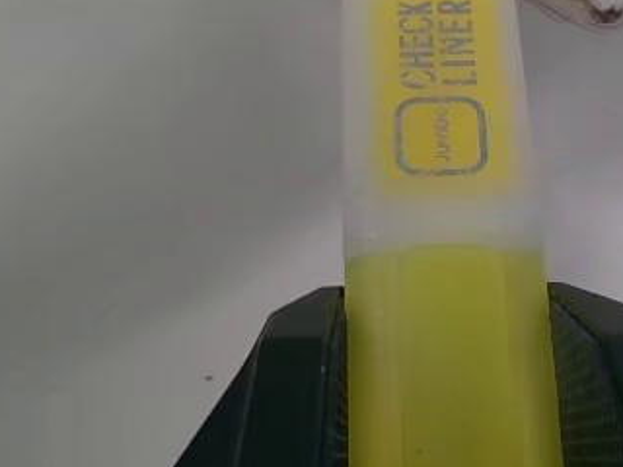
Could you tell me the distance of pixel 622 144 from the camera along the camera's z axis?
223 mm

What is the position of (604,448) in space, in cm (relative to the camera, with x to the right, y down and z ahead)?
(2.7, 2.0, 6.8)

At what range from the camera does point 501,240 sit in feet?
0.294

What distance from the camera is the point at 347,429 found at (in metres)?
0.083

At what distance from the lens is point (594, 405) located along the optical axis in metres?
0.072

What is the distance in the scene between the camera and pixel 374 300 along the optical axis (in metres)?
0.089

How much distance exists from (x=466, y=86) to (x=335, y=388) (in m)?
0.045

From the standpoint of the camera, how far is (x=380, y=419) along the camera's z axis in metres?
0.084

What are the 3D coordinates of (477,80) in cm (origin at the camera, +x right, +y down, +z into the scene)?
(2.2, -2.0, 9.9)

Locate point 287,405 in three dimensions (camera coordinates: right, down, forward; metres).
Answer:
(-0.002, 0.015, 0.069)

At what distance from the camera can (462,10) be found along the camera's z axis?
0.339 ft

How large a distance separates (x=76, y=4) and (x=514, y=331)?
0.160 m

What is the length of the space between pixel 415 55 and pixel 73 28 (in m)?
0.128

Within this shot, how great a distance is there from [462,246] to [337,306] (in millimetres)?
16

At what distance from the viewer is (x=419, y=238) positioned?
90 millimetres

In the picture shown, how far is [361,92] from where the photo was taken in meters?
0.100
